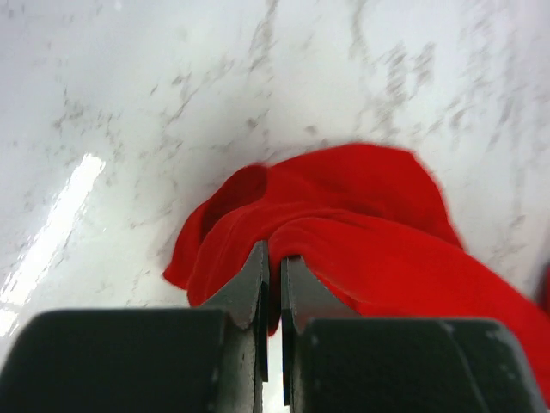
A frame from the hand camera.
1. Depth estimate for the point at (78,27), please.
Roughly 0.252 m
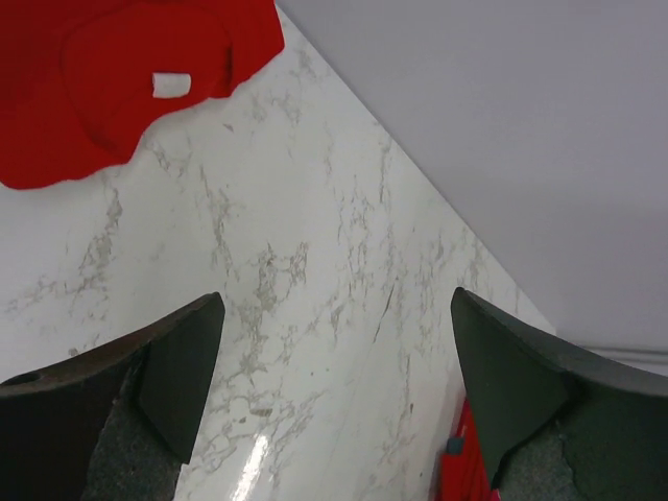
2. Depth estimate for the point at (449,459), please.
Roughly 0.571 m
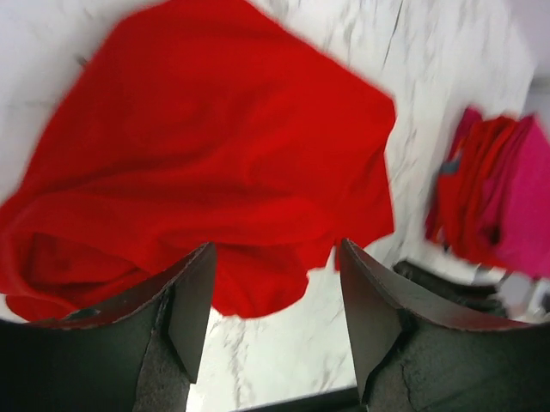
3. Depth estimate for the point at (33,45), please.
Roughly 0.201 m
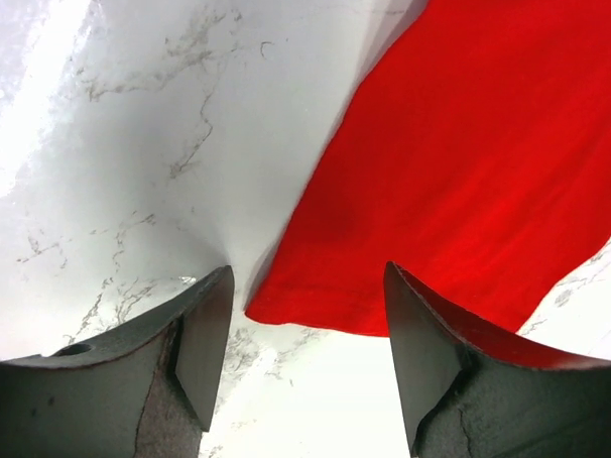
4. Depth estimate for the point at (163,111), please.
Roughly 0.117 m
